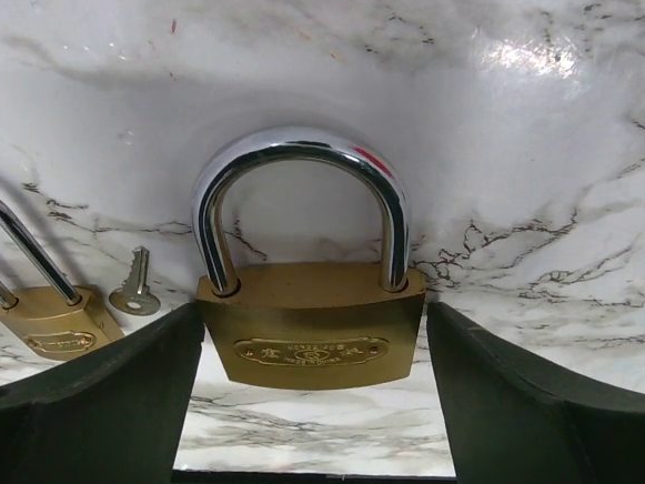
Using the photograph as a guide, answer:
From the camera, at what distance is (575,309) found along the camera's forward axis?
0.494 feet

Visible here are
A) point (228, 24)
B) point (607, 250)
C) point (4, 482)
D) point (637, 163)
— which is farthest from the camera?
point (607, 250)

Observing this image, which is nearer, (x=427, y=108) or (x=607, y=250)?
(x=427, y=108)

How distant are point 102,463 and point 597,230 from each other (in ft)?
0.453

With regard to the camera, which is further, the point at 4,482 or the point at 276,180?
the point at 276,180

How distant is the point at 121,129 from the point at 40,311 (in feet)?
0.235

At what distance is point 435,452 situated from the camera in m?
0.250

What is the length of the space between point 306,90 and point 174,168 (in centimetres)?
3.9

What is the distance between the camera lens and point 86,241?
0.418 feet

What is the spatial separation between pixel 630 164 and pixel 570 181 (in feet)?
0.047

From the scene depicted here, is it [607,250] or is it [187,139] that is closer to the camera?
[187,139]

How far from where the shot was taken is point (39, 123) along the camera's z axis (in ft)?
0.331

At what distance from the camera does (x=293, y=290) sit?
0.416 feet

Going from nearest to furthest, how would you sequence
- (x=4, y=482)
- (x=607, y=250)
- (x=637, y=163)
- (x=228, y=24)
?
(x=4, y=482)
(x=228, y=24)
(x=637, y=163)
(x=607, y=250)

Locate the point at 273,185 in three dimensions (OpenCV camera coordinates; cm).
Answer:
(-1.3, -1.4, 11.3)

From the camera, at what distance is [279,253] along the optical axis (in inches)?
5.14

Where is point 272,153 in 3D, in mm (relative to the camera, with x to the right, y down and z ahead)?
(-11, -20, 98)

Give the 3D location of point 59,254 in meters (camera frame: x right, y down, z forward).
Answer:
(-0.079, 0.004, 0.131)

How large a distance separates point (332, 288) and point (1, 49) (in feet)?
0.305

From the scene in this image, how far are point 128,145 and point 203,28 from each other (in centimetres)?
3.5

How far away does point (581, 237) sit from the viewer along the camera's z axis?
125 millimetres

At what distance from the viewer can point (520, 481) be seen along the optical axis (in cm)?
7.4

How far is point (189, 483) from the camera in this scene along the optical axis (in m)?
0.291
